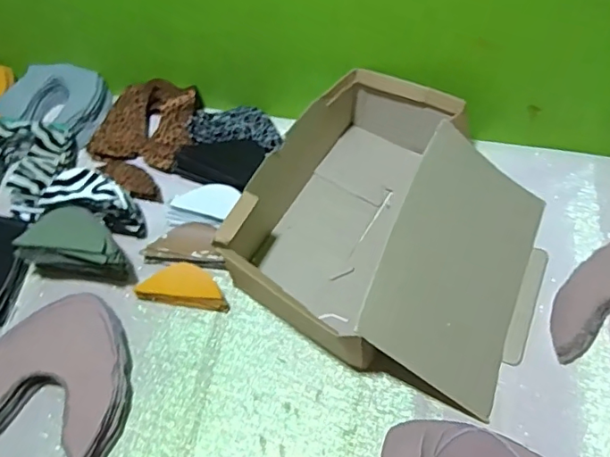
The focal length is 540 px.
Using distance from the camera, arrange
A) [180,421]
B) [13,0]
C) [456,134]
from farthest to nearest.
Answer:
1. [13,0]
2. [456,134]
3. [180,421]

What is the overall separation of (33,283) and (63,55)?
1.197 ft

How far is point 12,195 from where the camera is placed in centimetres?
72.9

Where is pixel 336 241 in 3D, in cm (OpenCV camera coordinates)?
(4.1, 1.7, 71.5)

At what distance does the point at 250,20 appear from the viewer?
0.725 m

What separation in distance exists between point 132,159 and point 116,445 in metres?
0.396

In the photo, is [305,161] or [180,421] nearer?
[180,421]

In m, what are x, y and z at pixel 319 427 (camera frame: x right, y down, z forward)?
(0.016, 0.217, 0.589)

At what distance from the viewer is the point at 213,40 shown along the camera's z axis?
764mm

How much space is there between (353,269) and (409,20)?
0.311 m

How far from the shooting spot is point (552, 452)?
0.567m

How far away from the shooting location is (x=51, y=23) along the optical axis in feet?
2.577

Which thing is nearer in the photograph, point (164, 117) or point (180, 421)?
point (180, 421)

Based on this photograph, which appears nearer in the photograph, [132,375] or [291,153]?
[132,375]

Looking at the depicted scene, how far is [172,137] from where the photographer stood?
2.571 ft

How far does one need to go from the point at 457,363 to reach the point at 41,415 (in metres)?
0.467

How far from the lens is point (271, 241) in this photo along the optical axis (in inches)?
28.24

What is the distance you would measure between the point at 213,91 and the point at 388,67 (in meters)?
0.274

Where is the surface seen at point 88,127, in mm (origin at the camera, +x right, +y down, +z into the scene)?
(-325, -152, 813)

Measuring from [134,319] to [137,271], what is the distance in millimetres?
67

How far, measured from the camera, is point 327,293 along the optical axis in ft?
2.210

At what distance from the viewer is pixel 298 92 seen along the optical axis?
799 millimetres

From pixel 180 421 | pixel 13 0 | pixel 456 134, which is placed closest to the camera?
pixel 180 421
